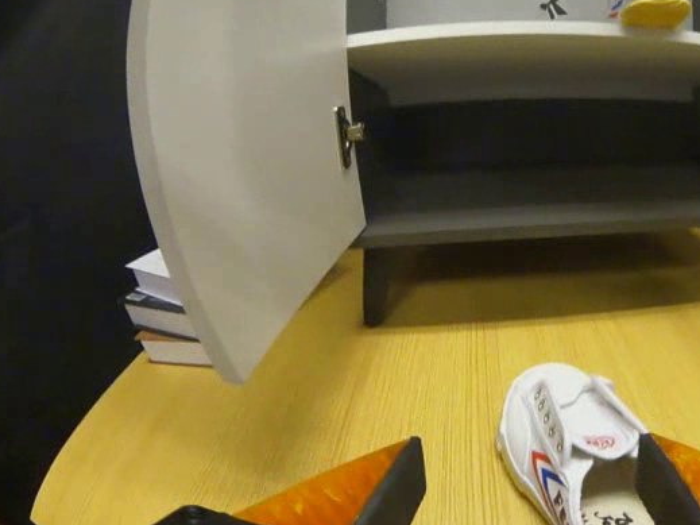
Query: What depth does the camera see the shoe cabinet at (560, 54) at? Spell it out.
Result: Thirty-three centimetres
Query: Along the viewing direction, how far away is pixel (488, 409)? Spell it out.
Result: Thirty-two centimetres
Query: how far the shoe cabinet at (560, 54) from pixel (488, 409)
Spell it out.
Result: Thirty-seven centimetres
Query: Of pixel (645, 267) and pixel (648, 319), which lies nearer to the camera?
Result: Pixel (648, 319)
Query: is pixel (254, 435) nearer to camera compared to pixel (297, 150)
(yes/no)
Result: No
